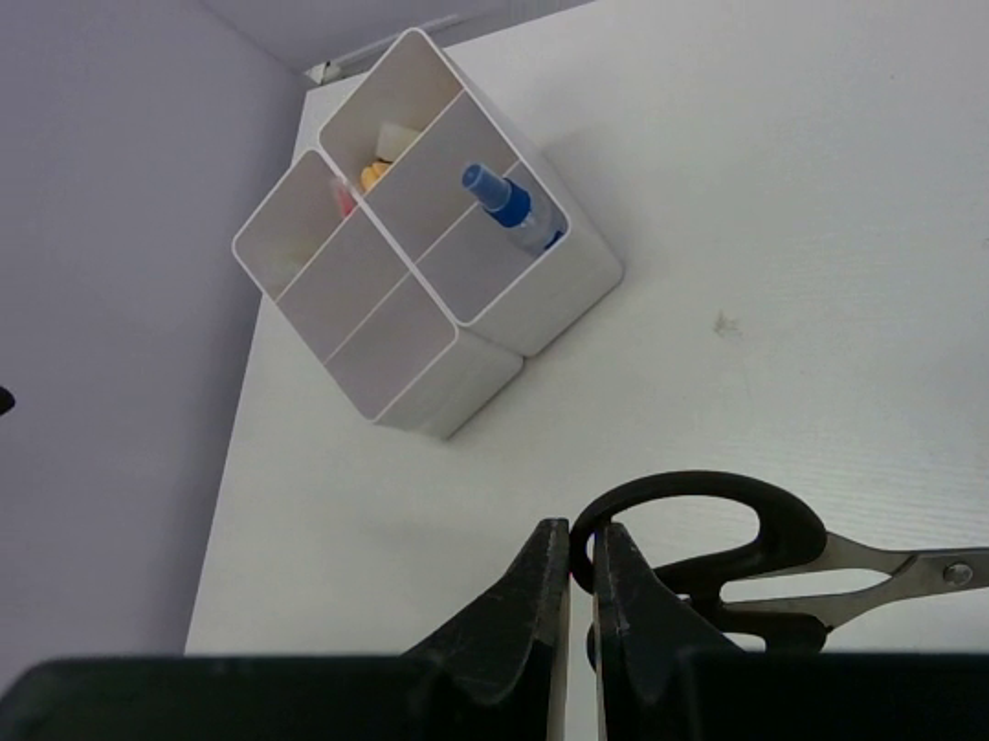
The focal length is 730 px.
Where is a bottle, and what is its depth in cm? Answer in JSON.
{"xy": [536, 224], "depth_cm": 40.7}
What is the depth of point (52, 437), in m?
0.59
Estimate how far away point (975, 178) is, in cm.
36.8
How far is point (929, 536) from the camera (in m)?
0.35
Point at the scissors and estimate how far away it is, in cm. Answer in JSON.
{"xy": [793, 545], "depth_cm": 14.0}
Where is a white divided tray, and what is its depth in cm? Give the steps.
Position in the image: (410, 294)
Edge pixels: (319, 140), (520, 362)
Apparent size = √((520 - 319)² + (362 - 140)²) = 299 px
Physical size ≈ 18.8 cm
Distance from the camera = focal length × physical size / apparent size = 730 × 18.8 / 299 = 45.9 cm
